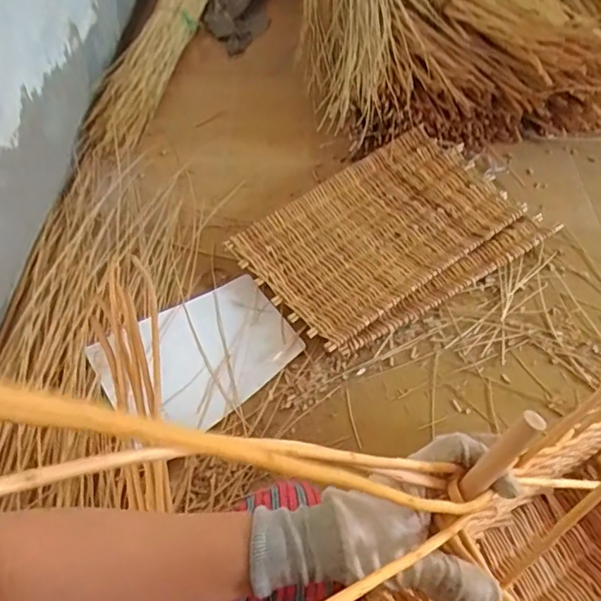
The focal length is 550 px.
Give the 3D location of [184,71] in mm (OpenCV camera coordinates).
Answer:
(-308, -608, 1474)

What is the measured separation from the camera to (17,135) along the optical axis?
105.9cm

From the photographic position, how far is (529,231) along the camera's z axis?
3.616 ft

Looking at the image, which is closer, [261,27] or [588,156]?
[588,156]

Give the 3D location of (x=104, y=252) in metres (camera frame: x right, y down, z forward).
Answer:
(-0.395, -0.098, 1.121)

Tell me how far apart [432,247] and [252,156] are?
0.48 m

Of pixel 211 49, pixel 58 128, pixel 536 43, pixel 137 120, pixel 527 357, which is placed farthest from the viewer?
pixel 211 49

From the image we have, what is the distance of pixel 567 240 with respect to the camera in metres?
1.10

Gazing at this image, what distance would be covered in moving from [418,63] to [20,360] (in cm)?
98.6

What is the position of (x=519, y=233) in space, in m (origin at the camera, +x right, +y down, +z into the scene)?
(0.434, -0.132, 1.098)

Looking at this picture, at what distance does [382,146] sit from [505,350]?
1.690 feet

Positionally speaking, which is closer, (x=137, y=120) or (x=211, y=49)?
(x=137, y=120)

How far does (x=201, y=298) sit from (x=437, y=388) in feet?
1.54

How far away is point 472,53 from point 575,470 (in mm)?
832

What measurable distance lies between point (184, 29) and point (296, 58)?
376 millimetres

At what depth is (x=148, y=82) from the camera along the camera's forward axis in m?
1.39

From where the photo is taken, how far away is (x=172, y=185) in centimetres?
124.7

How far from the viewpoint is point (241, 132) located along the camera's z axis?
4.361 feet

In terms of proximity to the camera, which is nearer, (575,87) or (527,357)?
(527,357)

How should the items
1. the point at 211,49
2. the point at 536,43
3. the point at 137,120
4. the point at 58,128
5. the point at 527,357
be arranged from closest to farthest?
the point at 527,357, the point at 536,43, the point at 58,128, the point at 137,120, the point at 211,49

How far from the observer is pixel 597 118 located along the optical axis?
3.967 ft

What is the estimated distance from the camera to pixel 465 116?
120.5cm

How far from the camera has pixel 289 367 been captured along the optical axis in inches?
38.71
